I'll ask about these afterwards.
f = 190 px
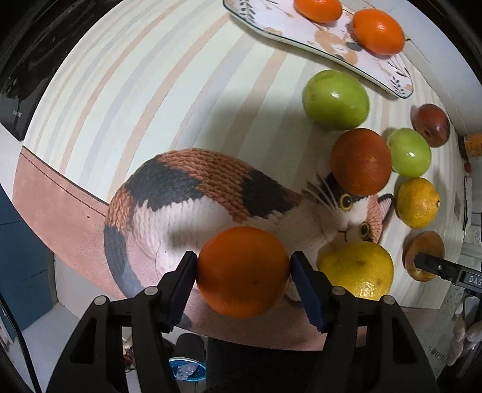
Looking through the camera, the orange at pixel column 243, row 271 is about 9.8cm away.
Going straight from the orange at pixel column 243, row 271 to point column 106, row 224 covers 12.6cm.
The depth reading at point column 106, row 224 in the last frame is 13.0cm.
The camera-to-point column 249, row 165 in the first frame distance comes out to 14.3cm.
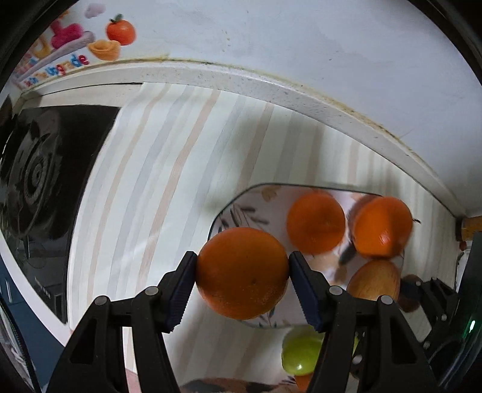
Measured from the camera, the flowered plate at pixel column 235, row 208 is 19.2cm away.
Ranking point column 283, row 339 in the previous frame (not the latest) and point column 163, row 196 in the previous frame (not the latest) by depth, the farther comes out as point column 283, row 339 in the previous frame (not the latest).
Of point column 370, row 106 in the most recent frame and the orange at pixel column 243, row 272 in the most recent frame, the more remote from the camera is point column 370, row 106 in the most recent frame.
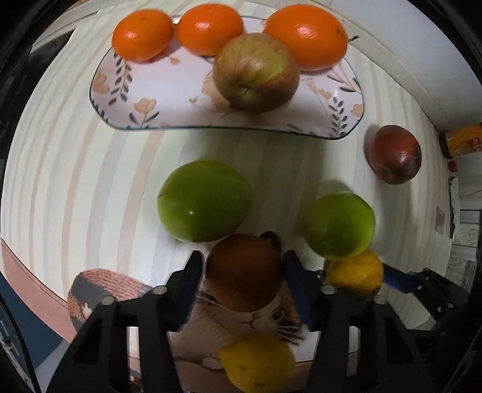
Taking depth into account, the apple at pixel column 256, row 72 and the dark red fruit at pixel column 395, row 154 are 14.7cm apart.
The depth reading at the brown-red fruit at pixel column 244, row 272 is 10.4cm.
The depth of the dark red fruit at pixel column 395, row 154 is 12.8cm.
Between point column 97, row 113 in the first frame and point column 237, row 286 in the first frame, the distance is 19.6cm.
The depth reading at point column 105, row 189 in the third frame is 13.3cm.
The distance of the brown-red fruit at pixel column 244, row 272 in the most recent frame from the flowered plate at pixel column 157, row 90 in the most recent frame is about 16.6cm.
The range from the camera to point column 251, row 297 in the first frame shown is 9.8cm.
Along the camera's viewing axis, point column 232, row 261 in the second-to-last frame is 9.9cm out.
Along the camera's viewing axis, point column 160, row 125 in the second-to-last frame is 22.5cm out.
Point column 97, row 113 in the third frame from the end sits 12.2cm from the camera.
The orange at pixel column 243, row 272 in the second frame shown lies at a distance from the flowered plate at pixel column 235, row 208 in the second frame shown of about 10.1cm.
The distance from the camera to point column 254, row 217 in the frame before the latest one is 20.5cm.
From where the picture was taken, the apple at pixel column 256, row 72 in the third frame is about 9.3cm away.
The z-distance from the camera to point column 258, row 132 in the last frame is 15.5cm.
